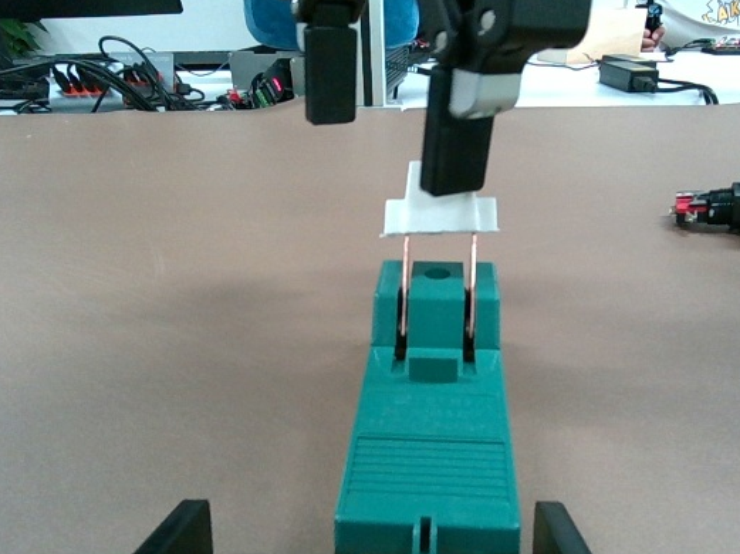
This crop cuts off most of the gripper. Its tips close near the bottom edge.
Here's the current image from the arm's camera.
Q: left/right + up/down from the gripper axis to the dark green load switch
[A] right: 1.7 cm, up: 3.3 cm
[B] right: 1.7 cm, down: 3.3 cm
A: A
